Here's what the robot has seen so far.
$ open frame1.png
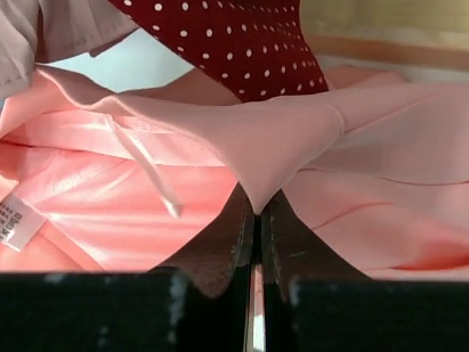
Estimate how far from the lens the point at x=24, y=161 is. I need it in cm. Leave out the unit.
29.8
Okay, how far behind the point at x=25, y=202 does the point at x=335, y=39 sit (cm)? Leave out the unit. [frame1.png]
16.5
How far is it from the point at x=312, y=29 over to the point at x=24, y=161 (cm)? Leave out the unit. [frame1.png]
33.7
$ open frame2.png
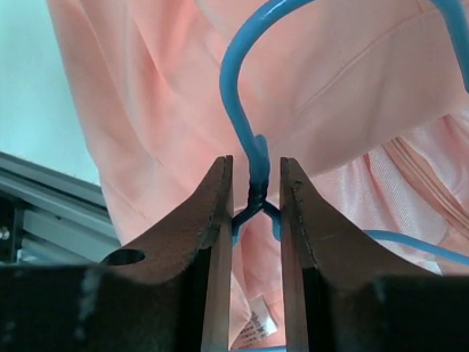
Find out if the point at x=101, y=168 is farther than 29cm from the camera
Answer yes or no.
yes
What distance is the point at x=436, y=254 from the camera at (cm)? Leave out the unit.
25.9
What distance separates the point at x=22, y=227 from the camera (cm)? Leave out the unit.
45.8
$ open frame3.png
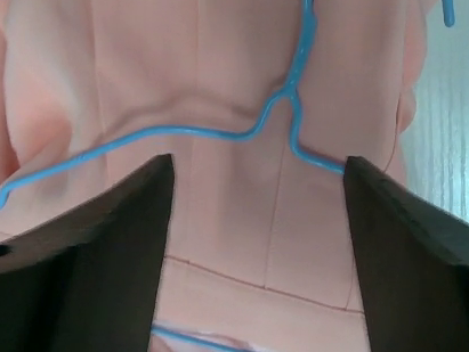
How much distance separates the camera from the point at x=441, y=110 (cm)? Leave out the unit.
21.7
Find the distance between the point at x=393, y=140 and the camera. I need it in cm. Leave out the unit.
20.6
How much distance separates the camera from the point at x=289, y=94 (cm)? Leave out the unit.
20.9
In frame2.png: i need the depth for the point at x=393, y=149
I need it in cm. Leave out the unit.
26.2
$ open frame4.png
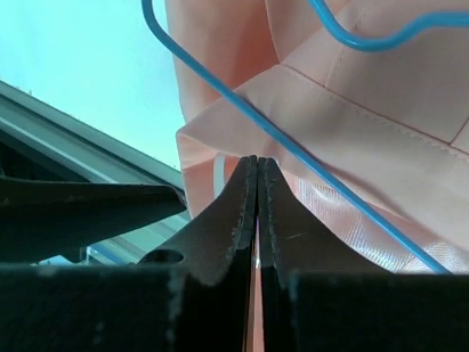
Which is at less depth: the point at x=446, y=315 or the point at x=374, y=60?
point at x=446, y=315
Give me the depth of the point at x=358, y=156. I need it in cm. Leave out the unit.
13.6
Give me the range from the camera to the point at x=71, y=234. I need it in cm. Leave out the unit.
12.4
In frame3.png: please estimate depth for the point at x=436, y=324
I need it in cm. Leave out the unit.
7.5
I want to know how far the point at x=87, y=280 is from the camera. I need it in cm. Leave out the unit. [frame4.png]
3.5
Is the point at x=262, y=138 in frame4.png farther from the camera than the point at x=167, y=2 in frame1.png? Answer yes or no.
no
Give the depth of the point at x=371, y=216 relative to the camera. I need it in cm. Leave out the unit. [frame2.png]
27.0
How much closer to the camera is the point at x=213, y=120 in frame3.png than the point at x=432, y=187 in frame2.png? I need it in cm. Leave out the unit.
3.5
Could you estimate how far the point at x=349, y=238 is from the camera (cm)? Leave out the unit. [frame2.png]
8.1
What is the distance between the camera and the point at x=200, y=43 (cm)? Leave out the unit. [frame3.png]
21.3
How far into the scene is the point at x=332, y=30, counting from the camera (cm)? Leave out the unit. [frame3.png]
19.8
